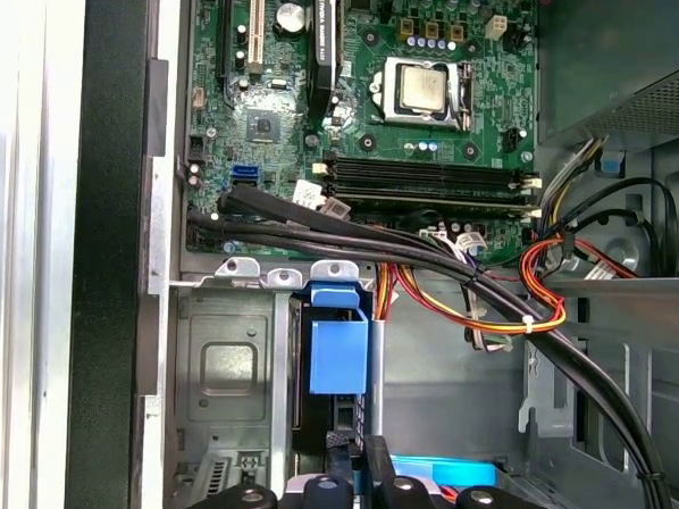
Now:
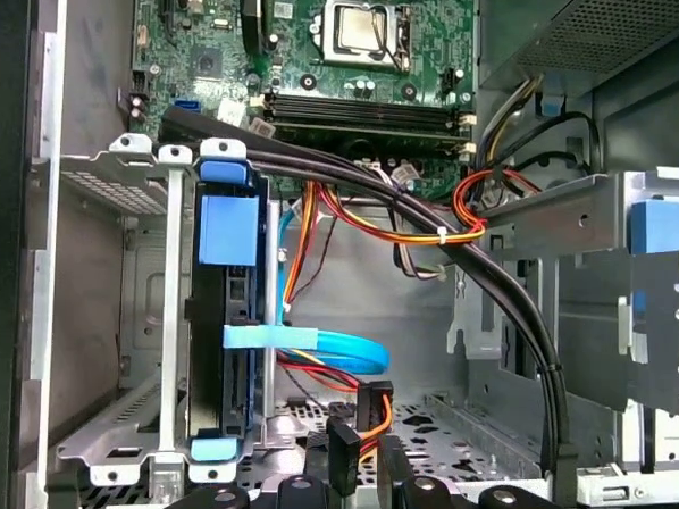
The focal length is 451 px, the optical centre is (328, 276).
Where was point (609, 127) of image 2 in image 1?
[672, 186]
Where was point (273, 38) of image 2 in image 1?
[334, 99]
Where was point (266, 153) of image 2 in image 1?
[344, 238]
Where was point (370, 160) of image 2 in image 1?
[436, 228]
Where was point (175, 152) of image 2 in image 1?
[284, 276]
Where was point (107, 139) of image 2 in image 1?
hidden
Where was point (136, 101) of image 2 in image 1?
[194, 168]
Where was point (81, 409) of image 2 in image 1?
out of view
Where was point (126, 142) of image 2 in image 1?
[233, 266]
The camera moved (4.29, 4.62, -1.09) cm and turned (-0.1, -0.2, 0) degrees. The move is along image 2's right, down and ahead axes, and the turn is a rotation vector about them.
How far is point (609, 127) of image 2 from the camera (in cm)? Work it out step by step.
Same point in image 1: (672, 186)
Lens distortion: small
With the camera's turn undone = (672, 186) rotated by (0.1, 0.2, 0) degrees = (675, 185)
Disparity in x = 675 - 609 = 66 px
Pixels from centre = 675 - 328 = 347 px
Depth = (focal length * move right - pixels from centre * move ahead) / disparity = (451 * 4.29 - 347 * (-1.09)) / 66 = (1934.79 - (-378.23)) / 66 = 2313.02 / 66 = 35.0 cm
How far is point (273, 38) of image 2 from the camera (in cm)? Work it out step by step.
Same point in image 1: (334, 99)
Lens distortion: small
With the camera's turn undone = (334, 99) rotated by (0.1, 0.2, 0) degrees = (336, 98)
Disparity in x = 336 - 273 = 63 px
Pixels from centre = 336 - 328 = 8 px
Depth = (focal length * move right - pixels from centre * move ahead) / disparity = (451 * 4.29 - 8 * (-1.09)) / 63 = (1934.79 - (-8.72)) / 63 = 1943.51 / 63 = 30.8 cm
